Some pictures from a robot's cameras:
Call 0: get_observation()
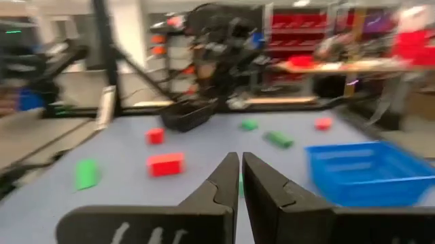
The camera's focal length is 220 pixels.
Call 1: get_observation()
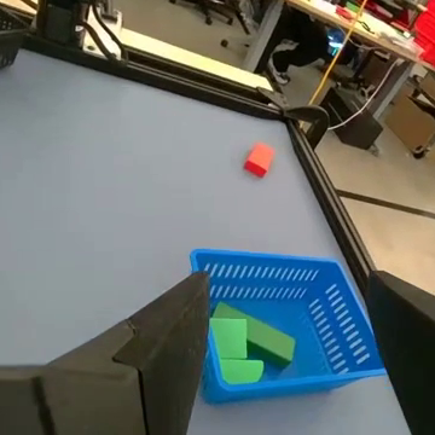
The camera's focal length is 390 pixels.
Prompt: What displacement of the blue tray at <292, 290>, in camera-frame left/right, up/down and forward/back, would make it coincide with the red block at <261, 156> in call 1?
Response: Left 3 cm, up 15 cm, forward 16 cm.

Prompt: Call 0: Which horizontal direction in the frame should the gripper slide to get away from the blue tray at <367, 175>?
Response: Left.

